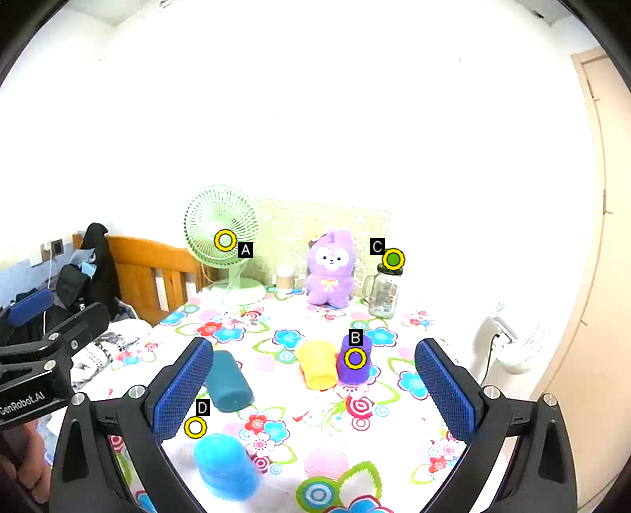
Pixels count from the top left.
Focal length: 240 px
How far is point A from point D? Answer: 16.5 inches
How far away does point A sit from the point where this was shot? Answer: 22.0 inches
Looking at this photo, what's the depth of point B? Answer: 14.9 inches
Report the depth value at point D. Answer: 10.5 inches
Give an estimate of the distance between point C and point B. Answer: 12.3 inches
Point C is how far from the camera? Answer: 23.6 inches
